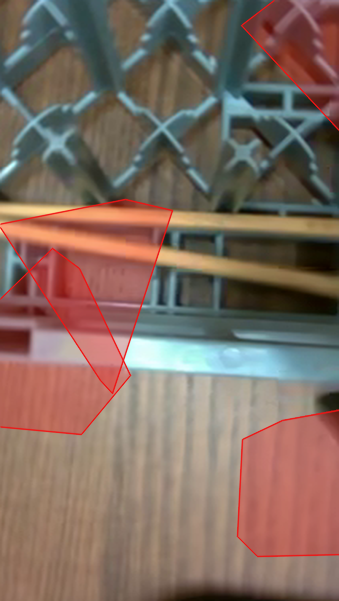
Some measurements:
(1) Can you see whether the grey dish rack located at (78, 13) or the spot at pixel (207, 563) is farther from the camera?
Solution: The spot at pixel (207, 563).
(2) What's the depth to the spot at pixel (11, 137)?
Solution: Around 23.9cm.
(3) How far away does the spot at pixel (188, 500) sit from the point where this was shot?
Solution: Around 24.0cm.
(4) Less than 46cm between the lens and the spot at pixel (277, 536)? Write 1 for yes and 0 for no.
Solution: 1
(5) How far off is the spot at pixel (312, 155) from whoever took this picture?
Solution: Around 21.5cm.
